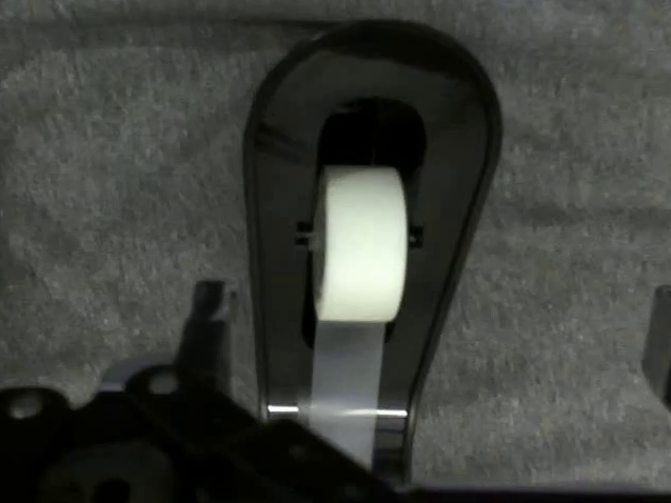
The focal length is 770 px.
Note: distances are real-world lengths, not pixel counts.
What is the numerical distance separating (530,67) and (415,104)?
0.080 meters

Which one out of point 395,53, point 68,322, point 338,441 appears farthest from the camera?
point 68,322

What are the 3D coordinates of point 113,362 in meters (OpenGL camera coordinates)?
(-0.080, -0.040, -0.275)

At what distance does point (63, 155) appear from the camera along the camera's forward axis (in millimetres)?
247

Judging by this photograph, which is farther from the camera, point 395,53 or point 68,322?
point 68,322

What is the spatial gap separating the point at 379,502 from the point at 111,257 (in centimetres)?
19.5

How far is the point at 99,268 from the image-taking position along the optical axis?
26.2cm

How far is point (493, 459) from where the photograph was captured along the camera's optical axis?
303 millimetres

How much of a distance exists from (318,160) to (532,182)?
0.320 ft

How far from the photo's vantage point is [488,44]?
246mm

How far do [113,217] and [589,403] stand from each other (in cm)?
18.8

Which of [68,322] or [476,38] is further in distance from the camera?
[68,322]

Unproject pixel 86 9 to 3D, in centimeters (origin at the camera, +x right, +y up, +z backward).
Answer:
(-7.6, 7.4, -23.2)

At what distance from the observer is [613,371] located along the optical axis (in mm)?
294

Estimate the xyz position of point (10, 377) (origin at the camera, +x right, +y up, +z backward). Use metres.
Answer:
(-0.117, -0.045, -0.274)

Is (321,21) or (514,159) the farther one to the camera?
(514,159)

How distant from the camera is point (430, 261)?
21.0 centimetres

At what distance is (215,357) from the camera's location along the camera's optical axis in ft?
0.415

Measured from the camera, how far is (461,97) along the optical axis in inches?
7.26

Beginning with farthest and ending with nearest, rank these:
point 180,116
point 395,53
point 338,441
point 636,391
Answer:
point 636,391
point 180,116
point 338,441
point 395,53

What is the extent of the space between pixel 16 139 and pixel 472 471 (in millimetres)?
207

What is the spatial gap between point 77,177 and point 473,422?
0.556ft

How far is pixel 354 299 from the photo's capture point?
203mm
